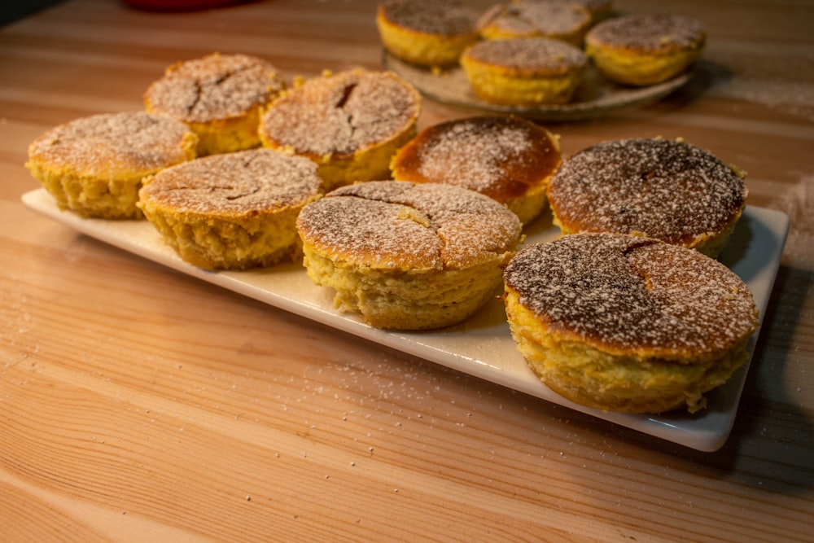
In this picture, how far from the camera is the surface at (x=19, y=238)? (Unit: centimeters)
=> The surface at (x=19, y=238) sits about 47.6cm away.
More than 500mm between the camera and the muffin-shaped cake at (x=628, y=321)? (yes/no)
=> No
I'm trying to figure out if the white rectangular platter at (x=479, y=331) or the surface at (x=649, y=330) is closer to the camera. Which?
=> The surface at (x=649, y=330), it seems.
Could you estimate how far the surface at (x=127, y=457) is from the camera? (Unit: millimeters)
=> 360mm, roughly.
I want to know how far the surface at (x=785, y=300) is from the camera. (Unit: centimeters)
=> About 40.9cm from the camera.
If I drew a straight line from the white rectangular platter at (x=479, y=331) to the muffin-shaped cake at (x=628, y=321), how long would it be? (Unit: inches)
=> I'd say 2.5in.
